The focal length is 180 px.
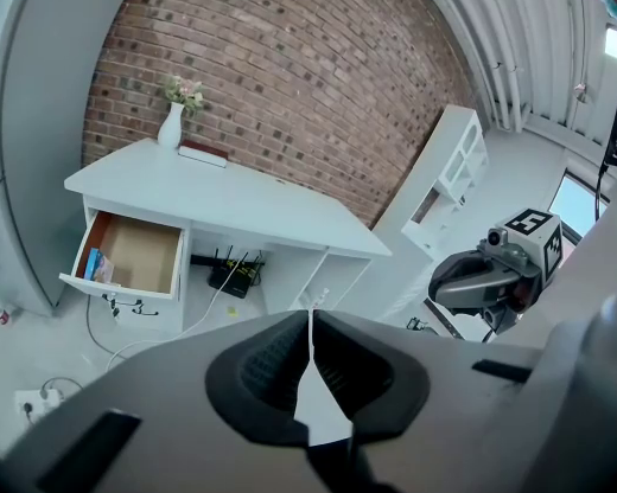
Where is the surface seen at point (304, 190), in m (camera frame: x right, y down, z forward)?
(-0.028, -0.368, 1.131)

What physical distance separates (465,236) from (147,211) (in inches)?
106.60

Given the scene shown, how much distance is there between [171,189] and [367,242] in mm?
878

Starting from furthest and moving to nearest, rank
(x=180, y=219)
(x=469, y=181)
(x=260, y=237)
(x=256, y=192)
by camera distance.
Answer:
(x=469, y=181), (x=256, y=192), (x=260, y=237), (x=180, y=219)

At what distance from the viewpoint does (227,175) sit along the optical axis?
74.6 cm

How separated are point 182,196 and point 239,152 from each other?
0.575 meters

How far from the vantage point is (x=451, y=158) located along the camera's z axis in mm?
1122

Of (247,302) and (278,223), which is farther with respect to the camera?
(247,302)

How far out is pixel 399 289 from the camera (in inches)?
55.81

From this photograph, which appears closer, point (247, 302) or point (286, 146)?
point (286, 146)

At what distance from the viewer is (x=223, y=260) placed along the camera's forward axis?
4.225 ft

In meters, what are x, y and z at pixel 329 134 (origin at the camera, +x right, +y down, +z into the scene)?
(0.135, -0.732, 1.033)

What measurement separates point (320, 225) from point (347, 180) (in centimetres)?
70.9

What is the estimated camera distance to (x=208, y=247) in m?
1.156

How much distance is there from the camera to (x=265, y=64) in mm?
645

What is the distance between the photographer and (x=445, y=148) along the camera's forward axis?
3.781ft

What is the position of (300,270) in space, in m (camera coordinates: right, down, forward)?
(-0.040, 0.126, 0.928)

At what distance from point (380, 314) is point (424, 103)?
192.0cm

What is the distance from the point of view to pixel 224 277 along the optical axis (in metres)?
1.249

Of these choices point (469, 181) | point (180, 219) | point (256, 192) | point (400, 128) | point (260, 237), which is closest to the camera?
point (180, 219)

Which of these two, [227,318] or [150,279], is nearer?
[150,279]

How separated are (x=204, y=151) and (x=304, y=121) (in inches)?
23.60

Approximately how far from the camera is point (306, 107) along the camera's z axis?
874 millimetres
